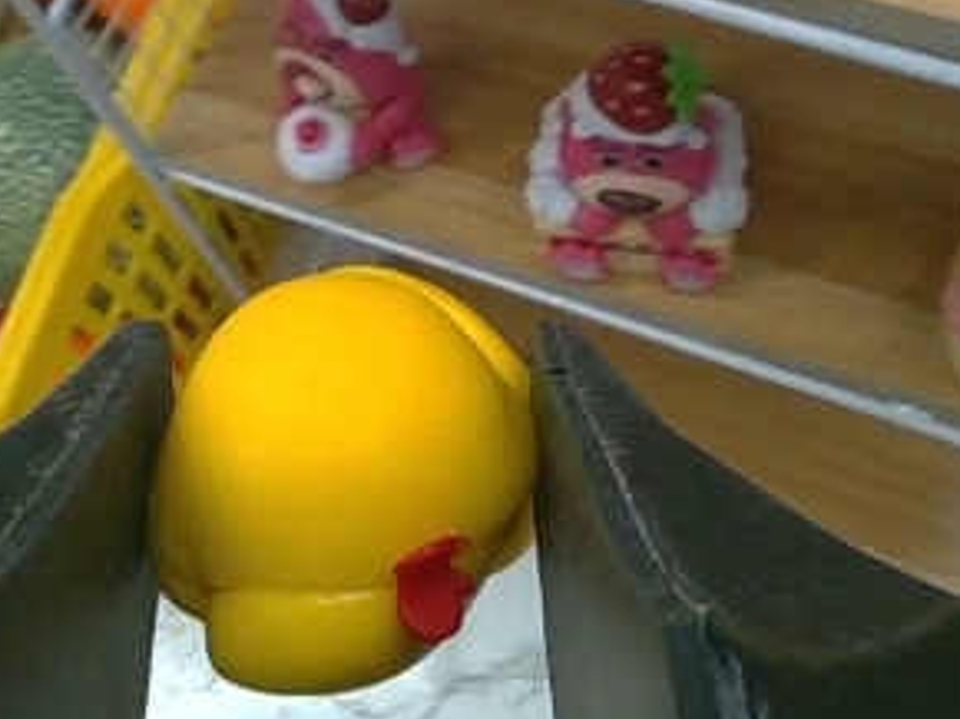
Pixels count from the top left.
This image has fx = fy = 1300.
**Question:** I'm curious how wide the pink toy at x=637, y=157 is.
**Answer:** 2.0 inches

**Question:** I'm curious how wide the yellow duck at x=349, y=455 is.
**Answer:** 1.5 inches

**Question:** Tell me how far into the scene the yellow duck at x=349, y=455 sits, measured from the camera.
**Answer:** 4.9 inches

